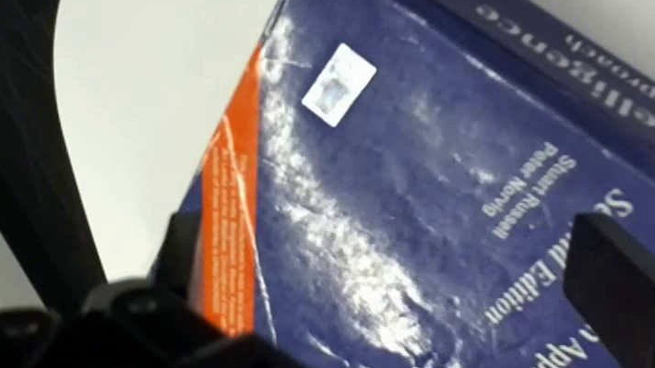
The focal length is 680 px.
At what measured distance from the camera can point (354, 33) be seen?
21.5cm

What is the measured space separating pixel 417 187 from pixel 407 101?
0.03 m

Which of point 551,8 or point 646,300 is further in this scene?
point 551,8

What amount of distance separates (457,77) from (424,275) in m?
0.07

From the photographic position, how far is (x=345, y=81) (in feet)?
0.74

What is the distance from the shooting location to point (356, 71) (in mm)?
221

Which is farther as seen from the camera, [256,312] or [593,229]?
[256,312]

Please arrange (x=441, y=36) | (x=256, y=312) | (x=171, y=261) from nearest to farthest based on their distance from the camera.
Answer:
1. (x=171, y=261)
2. (x=441, y=36)
3. (x=256, y=312)

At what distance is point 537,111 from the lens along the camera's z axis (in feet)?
0.66

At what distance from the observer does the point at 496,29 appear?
204 mm

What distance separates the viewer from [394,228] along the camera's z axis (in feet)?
0.80

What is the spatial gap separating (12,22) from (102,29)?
1.46 meters

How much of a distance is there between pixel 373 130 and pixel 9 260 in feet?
6.98

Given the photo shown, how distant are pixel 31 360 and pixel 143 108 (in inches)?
10.14

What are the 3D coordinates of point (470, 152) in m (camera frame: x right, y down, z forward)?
(0.044, -0.010, 0.216)

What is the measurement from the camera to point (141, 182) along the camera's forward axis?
0.37 m

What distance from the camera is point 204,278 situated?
0.31 m

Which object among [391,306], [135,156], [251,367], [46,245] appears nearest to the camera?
[251,367]

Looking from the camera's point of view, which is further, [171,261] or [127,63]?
[127,63]

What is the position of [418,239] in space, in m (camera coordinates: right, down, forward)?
(0.031, 0.019, 0.240)

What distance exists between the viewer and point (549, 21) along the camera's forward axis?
0.722 feet

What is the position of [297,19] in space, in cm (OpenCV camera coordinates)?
(-1.0, -5.4, 22.2)

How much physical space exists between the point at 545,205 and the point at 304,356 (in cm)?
13.0
